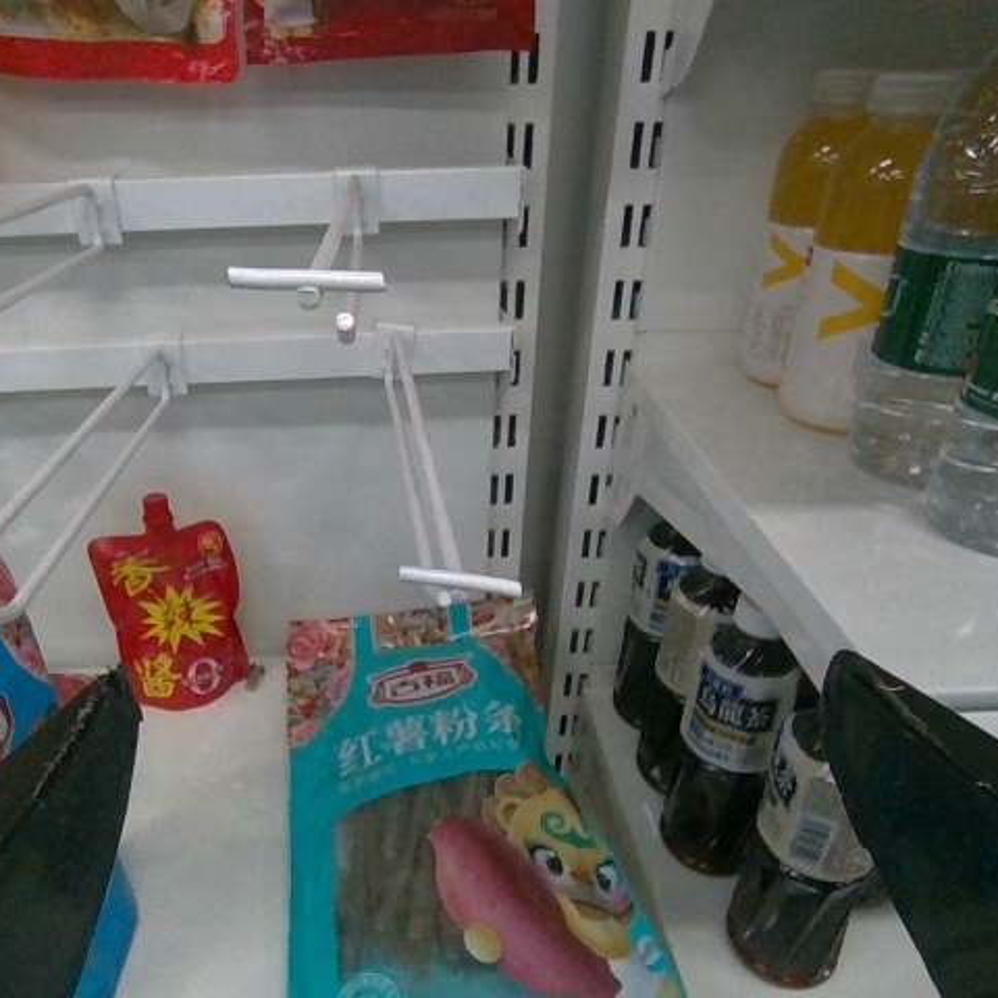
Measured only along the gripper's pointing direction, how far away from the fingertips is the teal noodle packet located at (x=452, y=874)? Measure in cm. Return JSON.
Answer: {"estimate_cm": 21.4}
